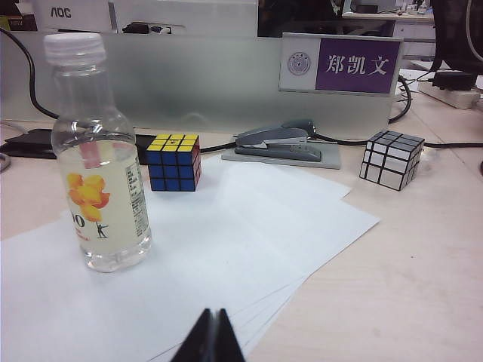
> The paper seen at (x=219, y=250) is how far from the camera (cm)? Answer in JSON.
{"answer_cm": 34}
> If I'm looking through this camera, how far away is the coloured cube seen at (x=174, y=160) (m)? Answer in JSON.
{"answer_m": 0.42}
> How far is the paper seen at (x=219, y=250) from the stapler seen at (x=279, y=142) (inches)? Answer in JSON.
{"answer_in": 9}
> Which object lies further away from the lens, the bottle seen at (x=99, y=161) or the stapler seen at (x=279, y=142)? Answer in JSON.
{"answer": "stapler"}
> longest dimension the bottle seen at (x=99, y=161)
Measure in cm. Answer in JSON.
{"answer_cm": 20}
